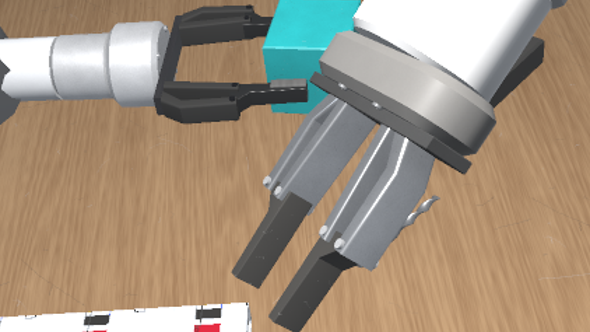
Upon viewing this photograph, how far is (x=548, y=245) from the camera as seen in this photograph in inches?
27.13

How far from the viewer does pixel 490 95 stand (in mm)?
439

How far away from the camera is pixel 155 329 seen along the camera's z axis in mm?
645

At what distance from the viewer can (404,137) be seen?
0.42 m

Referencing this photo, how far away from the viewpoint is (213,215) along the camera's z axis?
748 mm

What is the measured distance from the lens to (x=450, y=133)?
0.40m

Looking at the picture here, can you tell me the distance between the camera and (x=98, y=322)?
25.76 inches

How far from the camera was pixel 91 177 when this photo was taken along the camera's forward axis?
79.7 cm

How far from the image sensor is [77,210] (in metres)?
0.77
